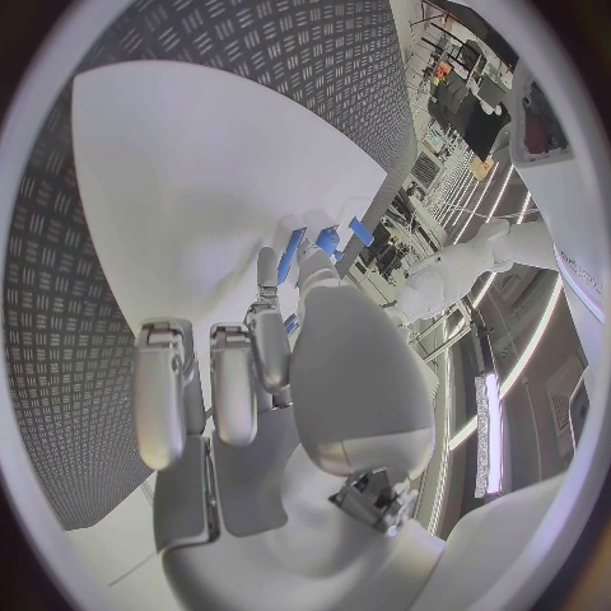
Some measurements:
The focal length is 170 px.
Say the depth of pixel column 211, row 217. About 7.6 centimetres.
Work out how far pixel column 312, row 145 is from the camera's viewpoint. Roughly 9.7 centimetres.
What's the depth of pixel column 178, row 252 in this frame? Somewhere near 7.2 centimetres.
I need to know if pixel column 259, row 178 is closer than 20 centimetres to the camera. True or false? True
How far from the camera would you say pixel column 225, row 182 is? 7.0 centimetres.
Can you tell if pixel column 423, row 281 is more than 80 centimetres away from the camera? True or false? False
